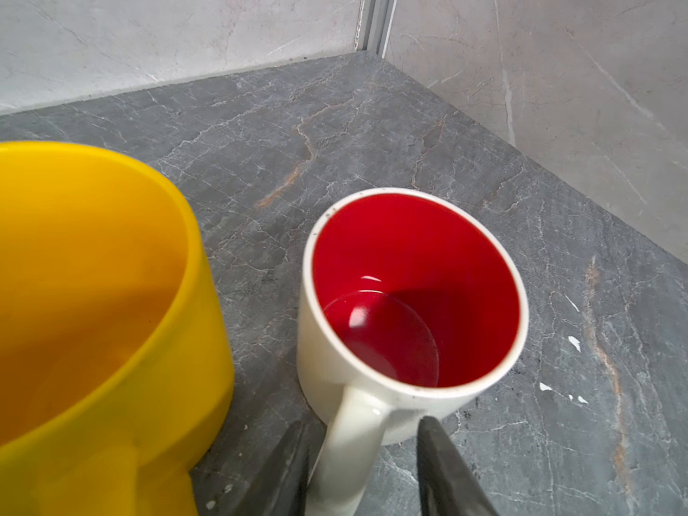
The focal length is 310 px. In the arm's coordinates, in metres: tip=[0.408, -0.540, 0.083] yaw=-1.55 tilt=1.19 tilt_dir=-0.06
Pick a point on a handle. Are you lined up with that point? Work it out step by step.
Handle: at (347, 455)
Spot straight below the gripper: (362, 444)
Offset right in the image ≈ -0.005 m
Offset up in the image ≈ -0.004 m
Image right, in the arm's axes = (cos(yaw), sin(yaw)) = (cos(-1.55), sin(-1.55)) = (0.021, -1.000)
Image up, in the arm's axes = (-sin(yaw), cos(yaw)) = (1.000, 0.021)
Move = offset right × image right + offset up × image up = -0.005 × (0.021, -1.000) + (-0.004) × (1.000, 0.021) = (-0.004, 0.005) m
Goal = tip + move = (0.408, -0.540) + (-0.004, 0.005) = (0.404, -0.535) m
Length of the move = √((-0.004)² + 0.005²) = 0.006 m
Lined up (within 0.02 m)? 0.006 < 0.02, so yes
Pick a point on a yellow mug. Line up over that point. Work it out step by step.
Yellow mug: at (28, 225)
Spot straight below the gripper: (362, 444)
Offset right in the image ≈ -0.105 m
Offset up in the image ≈ 0.045 m
Image right, in the arm's axes = (cos(yaw), sin(yaw)) = (cos(-1.55), sin(-1.55)) = (0.021, -1.000)
Image up, in the arm's axes = (-sin(yaw), cos(yaw)) = (1.000, 0.021)
Move = offset right × image right + offset up × image up = -0.105 × (0.021, -1.000) + 0.045 × (1.000, 0.021) = (0.043, 0.106) m
Goal = tip + move = (0.408, -0.540) + (0.043, 0.106) = (0.451, -0.434) m
Length of the move = √(0.043² + 0.106²) = 0.114 m
Lined up before the move (within 0.02 m)? 0.114 ≥ 0.02, so no
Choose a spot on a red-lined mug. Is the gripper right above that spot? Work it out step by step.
Red-lined mug: at (415, 306)
Spot straight below the gripper: (362, 444)
Offset right in the image ≈ 0.039 m
Offset up in the image ≈ 0.076 m
Image right, in the arm's axes = (cos(yaw), sin(yaw)) = (cos(-1.55), sin(-1.55)) = (0.021, -1.000)
Image up, in the arm's axes = (-sin(yaw), cos(yaw)) = (1.000, 0.021)
Move = offset right × image right + offset up × image up = 0.039 × (0.021, -1.000) + 0.076 × (1.000, 0.021) = (0.077, -0.037) m
Goal = tip + move = (0.408, -0.540) + (0.077, -0.037) = (0.485, -0.577) m
Length of the move = √(0.077² + (-0.037)²) = 0.085 m
Lined up (within 0.02 m)? 0.085 ≥ 0.02, so no
